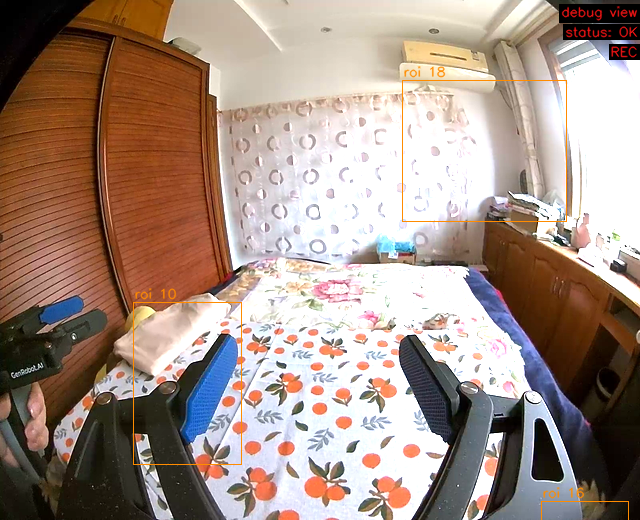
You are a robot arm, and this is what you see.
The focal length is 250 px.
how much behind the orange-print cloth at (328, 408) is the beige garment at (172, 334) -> 0.11 meters
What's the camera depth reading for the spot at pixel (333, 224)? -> 2.06 meters
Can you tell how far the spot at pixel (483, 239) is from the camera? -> 1.81 meters
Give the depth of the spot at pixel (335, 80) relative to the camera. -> 1.60 meters
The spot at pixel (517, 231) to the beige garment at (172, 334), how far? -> 1.88 meters
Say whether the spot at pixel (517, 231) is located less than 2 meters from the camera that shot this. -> yes
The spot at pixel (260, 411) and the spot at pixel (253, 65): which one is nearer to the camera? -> the spot at pixel (260, 411)
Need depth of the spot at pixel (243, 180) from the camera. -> 2.05 meters
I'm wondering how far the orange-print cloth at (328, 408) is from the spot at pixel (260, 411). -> 0.09 meters
